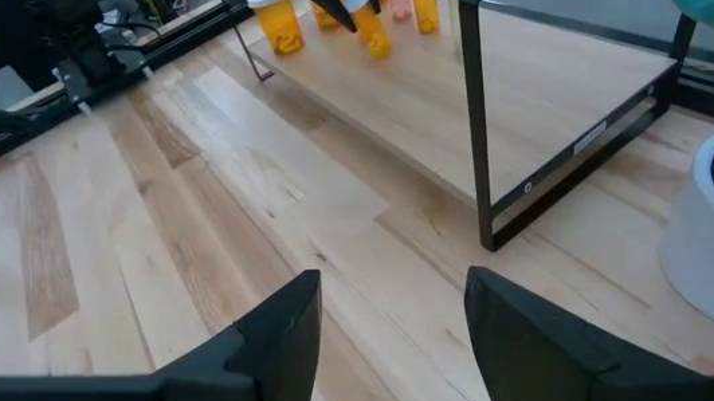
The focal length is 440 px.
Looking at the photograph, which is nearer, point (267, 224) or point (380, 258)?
point (380, 258)

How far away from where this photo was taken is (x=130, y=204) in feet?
1.539

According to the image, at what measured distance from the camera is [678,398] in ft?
0.139

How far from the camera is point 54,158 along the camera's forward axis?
1.940ft

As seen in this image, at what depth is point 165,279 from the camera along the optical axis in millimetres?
376

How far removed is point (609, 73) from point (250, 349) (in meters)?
0.366

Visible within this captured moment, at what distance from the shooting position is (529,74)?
0.365 m

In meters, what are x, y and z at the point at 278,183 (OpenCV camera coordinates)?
(-0.077, -0.017, 0.429)

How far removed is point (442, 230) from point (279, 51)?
306mm

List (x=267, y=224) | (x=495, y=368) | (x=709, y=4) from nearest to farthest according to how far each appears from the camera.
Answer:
(x=495, y=368) < (x=709, y=4) < (x=267, y=224)

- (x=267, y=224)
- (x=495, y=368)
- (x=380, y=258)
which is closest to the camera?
(x=495, y=368)

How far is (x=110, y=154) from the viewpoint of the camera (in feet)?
1.824

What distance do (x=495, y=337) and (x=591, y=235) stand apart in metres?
0.251

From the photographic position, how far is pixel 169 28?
746mm

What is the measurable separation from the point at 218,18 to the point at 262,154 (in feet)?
1.296

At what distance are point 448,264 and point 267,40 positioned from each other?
0.391m

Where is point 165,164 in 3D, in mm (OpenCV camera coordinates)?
(-222, -42, 507)

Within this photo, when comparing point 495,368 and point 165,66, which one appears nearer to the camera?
point 495,368

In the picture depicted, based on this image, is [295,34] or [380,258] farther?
[295,34]

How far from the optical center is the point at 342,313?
30.8 centimetres

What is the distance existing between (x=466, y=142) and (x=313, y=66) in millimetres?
223

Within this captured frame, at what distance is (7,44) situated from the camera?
94.7 cm

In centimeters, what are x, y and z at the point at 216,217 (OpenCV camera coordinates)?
(-13.4, 1.7, 41.6)
